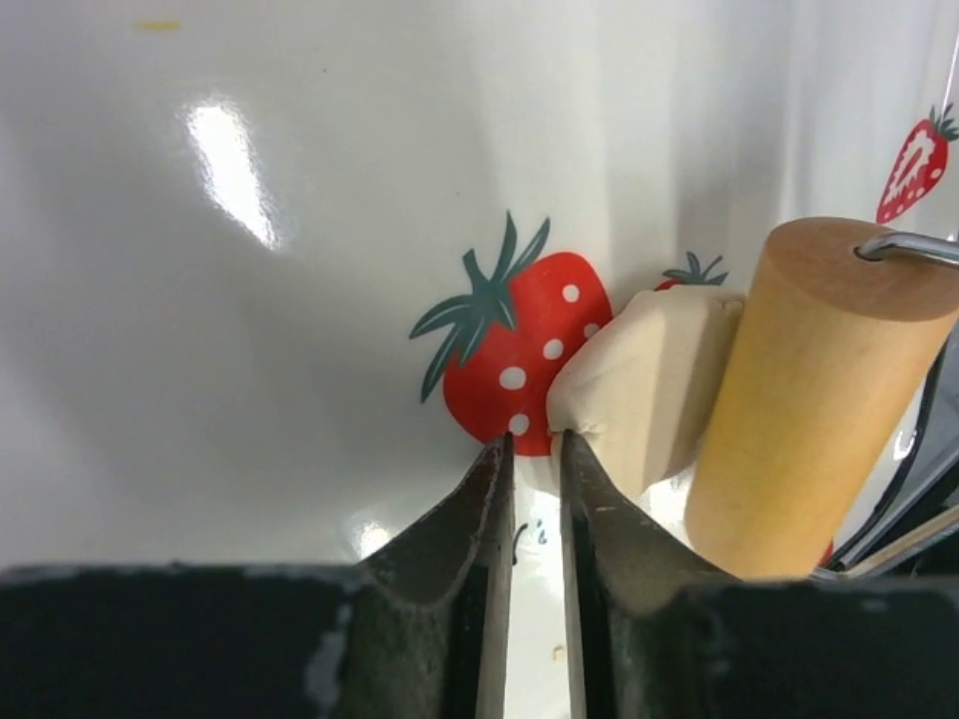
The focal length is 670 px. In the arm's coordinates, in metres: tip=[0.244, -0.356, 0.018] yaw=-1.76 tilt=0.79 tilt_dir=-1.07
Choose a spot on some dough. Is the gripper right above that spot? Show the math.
Dough: at (632, 393)
Spot straight below the gripper: (516, 438)
Offset right in the image: about 0.024 m
Offset up in the image: about 0.010 m
Image right, in the arm's axes = (cos(yaw), sin(yaw)) = (cos(-1.76), sin(-1.76)) = (-0.188, -0.982)
Image up, in the arm's axes = (-sin(yaw), cos(yaw)) = (0.982, -0.188)
Move = offset right * image right + offset up * image up = 0.024 * (-0.188, -0.982) + 0.010 * (0.982, -0.188) = (0.005, -0.025) m
Target = tip + move = (0.244, -0.356) + (0.005, -0.025) = (0.249, -0.381) m
Distance to move = sqrt(0.005^2 + (-0.025)^2) = 0.025 m
Lined up (within 0.02 m)? 0.025 >= 0.02, so no
